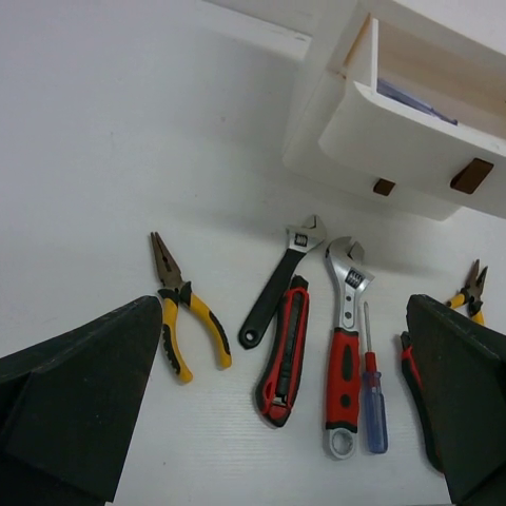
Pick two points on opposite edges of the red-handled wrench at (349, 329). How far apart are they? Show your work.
Real span ≈ 24.7 cm
Opposite edges: (349, 237), (349, 455)
Apparent span = 455 - 237 = 218 px
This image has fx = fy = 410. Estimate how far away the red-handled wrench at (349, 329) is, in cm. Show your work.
Depth = focal length * real span / apparent span = 410 * 24.7 / 218 = 46.5 cm
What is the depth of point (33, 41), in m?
0.500
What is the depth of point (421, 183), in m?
0.410
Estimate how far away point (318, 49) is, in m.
0.474
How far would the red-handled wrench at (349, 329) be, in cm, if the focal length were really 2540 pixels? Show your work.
Depth = focal length * real span / apparent span = 2540 * 24.7 / 218 = 287.8 cm
